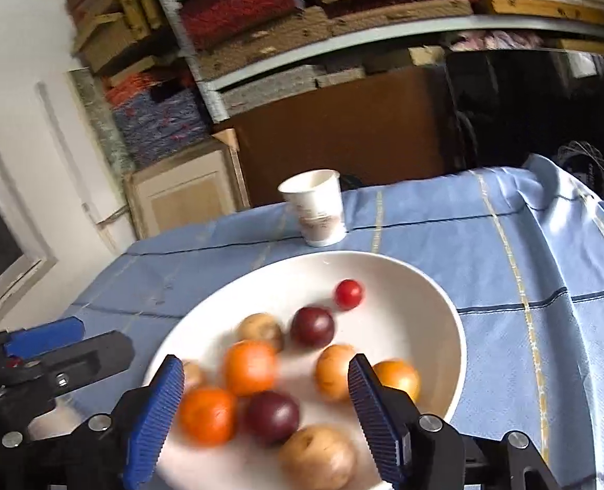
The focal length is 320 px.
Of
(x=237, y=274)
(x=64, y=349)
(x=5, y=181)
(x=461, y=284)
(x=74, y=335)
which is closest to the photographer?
(x=64, y=349)

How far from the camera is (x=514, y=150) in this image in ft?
2.94

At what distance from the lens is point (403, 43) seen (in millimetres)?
1015

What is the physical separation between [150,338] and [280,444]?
24.6 cm

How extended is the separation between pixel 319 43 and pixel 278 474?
48.30 inches

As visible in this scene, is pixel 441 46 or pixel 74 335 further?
pixel 441 46

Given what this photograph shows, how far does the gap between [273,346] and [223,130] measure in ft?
3.93

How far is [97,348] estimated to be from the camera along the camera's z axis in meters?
0.11

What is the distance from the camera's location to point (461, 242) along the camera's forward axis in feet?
1.11

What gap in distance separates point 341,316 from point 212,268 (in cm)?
24.3

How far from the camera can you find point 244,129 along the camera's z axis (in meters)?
1.25

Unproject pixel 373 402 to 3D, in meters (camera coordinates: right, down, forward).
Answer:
(0.023, 0.048, 0.089)

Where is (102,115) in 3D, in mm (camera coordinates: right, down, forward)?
(-1017, -719, 1360)

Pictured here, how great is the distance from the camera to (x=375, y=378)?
9.9cm

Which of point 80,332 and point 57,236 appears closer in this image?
point 80,332

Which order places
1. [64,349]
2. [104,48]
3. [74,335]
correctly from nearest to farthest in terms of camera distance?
[64,349]
[74,335]
[104,48]

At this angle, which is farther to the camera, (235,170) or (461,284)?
(235,170)

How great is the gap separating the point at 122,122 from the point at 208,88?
60.1 cm

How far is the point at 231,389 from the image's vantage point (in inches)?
8.14

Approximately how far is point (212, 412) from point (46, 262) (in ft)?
4.72

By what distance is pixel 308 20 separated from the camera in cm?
96.0

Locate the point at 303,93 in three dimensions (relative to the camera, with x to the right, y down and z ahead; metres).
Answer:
(0.018, -0.574, 1.118)

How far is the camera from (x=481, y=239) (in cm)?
33.1
